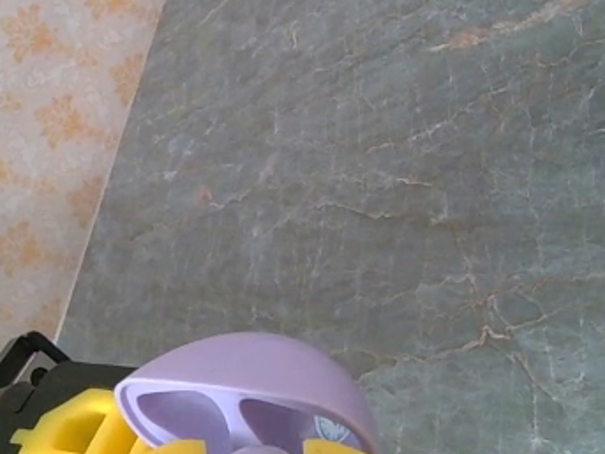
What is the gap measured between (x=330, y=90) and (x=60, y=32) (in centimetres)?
37.2

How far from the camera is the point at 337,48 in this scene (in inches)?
18.23

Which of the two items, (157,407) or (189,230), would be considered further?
(189,230)

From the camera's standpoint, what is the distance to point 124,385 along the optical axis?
0.113m

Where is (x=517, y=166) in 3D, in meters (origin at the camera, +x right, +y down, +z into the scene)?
(0.105, -0.030, 0.344)

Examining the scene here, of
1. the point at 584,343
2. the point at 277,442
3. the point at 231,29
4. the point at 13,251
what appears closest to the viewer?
the point at 277,442

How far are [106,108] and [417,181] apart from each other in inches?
18.10

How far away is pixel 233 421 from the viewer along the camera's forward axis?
0.106m

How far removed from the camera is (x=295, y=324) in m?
0.429

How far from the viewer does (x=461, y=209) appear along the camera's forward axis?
14.20 inches

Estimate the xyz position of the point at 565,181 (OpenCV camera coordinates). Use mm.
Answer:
(120, -21, 324)

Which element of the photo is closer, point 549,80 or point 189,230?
point 549,80

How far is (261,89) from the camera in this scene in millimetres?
515

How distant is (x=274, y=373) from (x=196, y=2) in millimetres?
577

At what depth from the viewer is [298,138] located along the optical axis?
0.469 metres

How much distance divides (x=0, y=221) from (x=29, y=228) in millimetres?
31

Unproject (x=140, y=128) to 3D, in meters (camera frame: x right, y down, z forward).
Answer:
(-0.154, -0.094, 0.644)

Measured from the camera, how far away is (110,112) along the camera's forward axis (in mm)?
743

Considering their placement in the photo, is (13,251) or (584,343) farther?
(13,251)

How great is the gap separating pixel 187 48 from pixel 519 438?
0.444m

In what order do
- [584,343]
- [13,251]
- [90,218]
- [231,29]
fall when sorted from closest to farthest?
[584,343] < [231,29] < [13,251] < [90,218]

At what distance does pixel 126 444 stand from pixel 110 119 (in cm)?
65.7

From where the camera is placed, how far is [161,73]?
0.640 m
